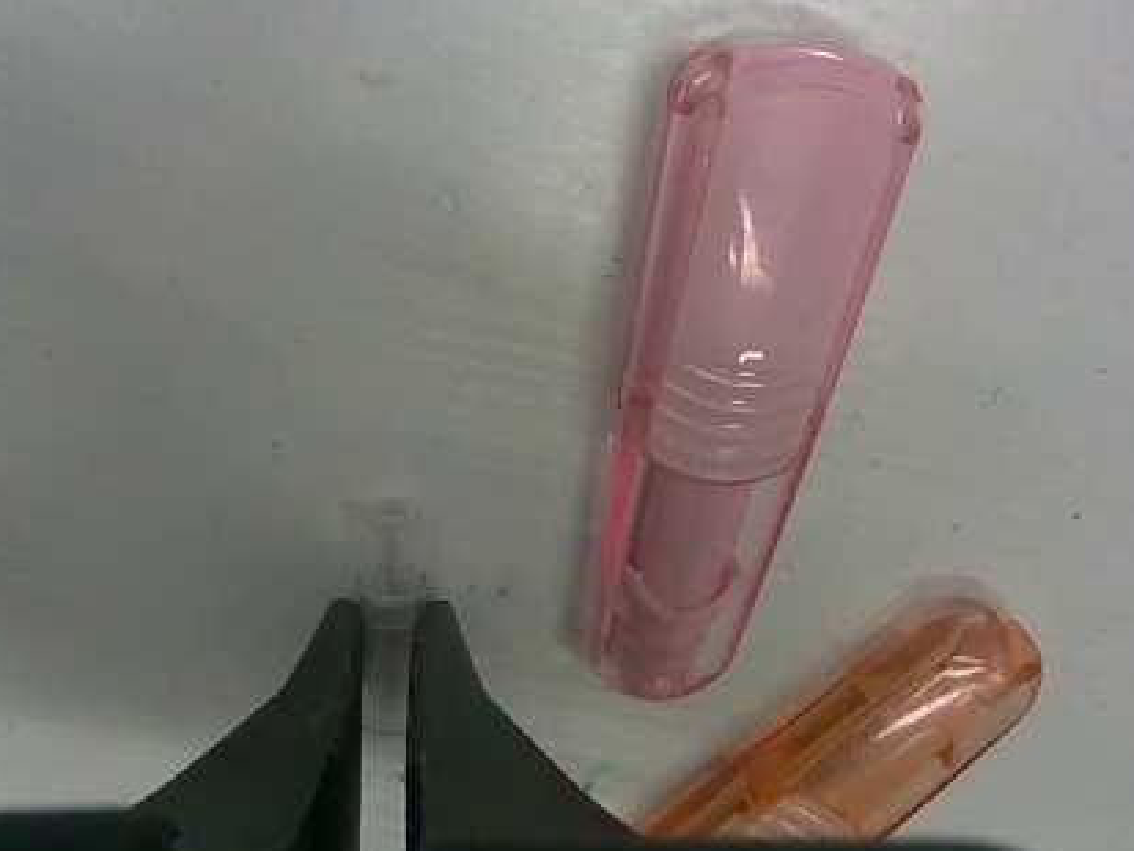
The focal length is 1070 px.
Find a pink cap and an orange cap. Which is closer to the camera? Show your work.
Pink cap: at (748, 363), depth ~ 13.2 cm
Orange cap: at (852, 728), depth ~ 15.5 cm
Compare the depths: 13.2 < 15.5
Closer to the camera: pink cap
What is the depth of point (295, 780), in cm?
8.7
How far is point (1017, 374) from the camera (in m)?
0.139
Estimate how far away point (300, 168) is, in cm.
12.3
